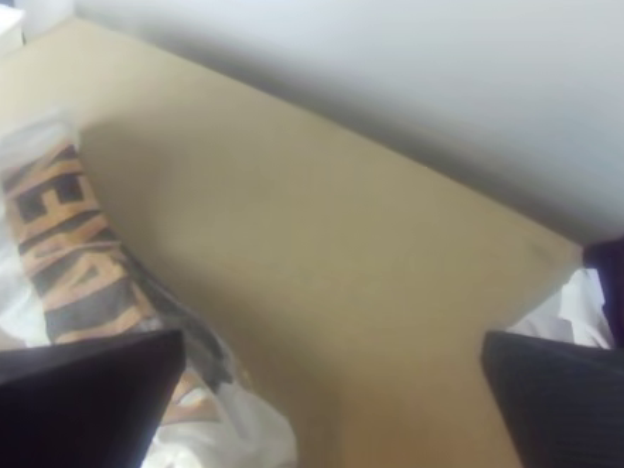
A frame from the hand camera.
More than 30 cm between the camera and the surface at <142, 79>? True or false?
true
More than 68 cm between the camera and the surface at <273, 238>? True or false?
false
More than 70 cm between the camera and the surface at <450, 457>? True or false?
false
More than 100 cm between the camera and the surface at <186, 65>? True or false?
false
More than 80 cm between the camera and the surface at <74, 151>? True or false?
false
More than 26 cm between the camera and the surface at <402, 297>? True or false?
true
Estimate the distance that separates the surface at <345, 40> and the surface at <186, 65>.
About 26.2 cm apart.
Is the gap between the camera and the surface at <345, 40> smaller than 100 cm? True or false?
true
